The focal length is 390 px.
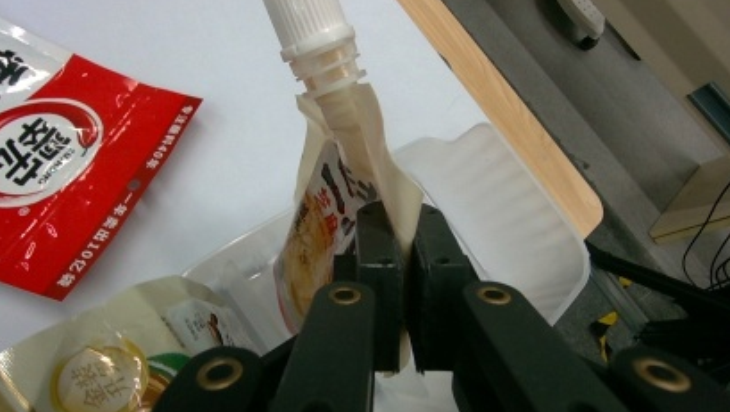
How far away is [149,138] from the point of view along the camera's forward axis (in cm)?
26.1

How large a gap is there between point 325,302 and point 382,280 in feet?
0.05

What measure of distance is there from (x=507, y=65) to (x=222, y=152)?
1.40m

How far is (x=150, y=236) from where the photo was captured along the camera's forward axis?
25.1 centimetres

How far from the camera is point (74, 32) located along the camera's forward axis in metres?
0.28

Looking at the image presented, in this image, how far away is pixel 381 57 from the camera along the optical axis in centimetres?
38.2

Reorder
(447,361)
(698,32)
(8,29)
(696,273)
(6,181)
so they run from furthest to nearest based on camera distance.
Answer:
(696,273), (698,32), (8,29), (6,181), (447,361)

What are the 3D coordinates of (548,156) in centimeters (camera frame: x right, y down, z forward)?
(20.9, -5.7, 44.2)

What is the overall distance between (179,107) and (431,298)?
260 mm

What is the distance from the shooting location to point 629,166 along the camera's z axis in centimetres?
145.3

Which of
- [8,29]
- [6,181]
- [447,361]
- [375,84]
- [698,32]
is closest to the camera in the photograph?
[447,361]

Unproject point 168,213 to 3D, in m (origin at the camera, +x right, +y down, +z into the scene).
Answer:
(-0.133, 0.005, 0.260)

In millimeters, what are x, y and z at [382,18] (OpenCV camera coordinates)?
(18, -195, 404)

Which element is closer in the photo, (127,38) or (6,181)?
(6,181)

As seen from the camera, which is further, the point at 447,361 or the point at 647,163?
the point at 647,163

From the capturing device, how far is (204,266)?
255 millimetres

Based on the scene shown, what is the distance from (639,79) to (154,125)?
2034 mm

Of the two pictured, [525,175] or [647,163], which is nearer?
[525,175]

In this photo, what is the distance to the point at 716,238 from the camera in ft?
4.07

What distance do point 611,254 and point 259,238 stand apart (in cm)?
124.9

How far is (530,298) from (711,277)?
1.44 meters

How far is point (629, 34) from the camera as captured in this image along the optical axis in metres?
1.14

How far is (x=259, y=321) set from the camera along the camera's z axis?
251 mm
